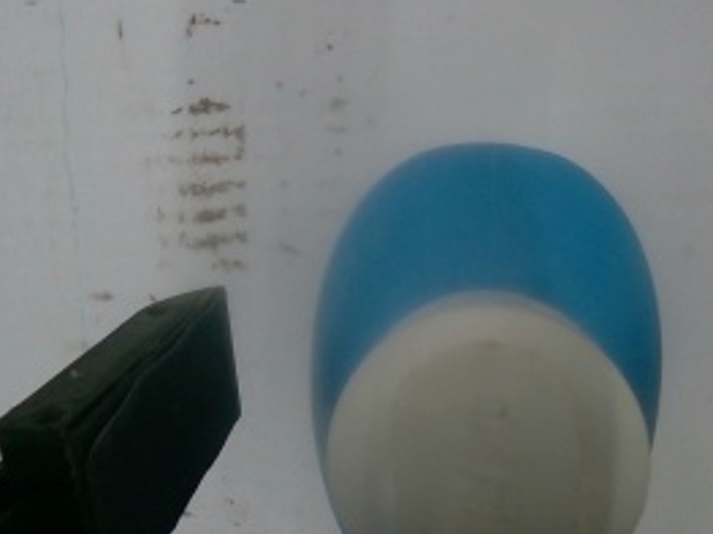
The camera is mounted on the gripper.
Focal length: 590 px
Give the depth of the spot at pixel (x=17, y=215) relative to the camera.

Around 27.8 centimetres

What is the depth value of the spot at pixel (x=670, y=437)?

Around 23.2 centimetres

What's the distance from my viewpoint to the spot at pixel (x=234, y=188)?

Around 25.7 centimetres

